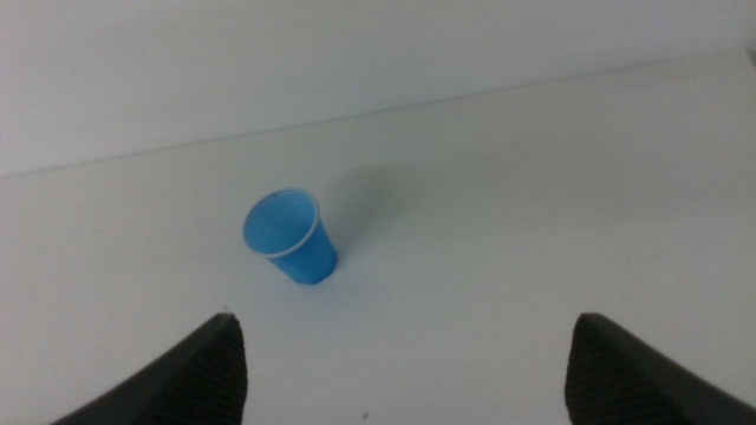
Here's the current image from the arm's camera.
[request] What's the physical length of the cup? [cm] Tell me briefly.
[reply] I'd guess 8.7 cm.
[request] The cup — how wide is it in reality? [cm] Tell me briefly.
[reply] Around 6.1 cm, I'd say.
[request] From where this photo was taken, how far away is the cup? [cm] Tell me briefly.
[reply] It's about 49.0 cm away.
